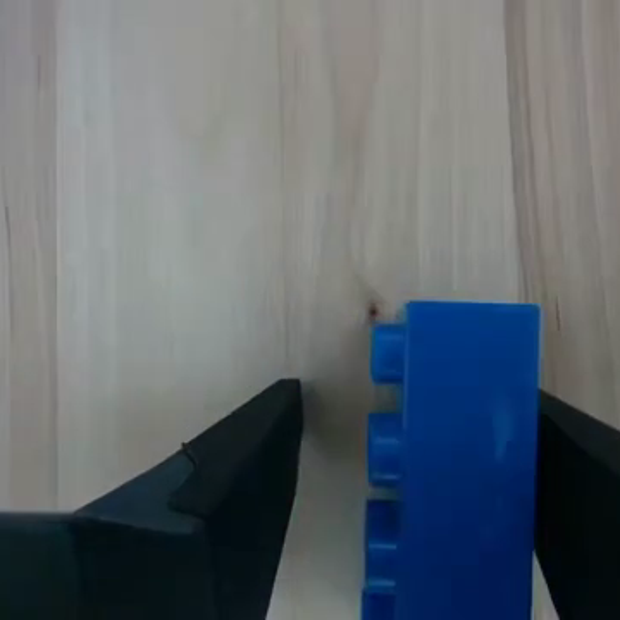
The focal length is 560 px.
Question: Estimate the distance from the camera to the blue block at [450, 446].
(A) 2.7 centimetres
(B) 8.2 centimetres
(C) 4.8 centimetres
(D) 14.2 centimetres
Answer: B

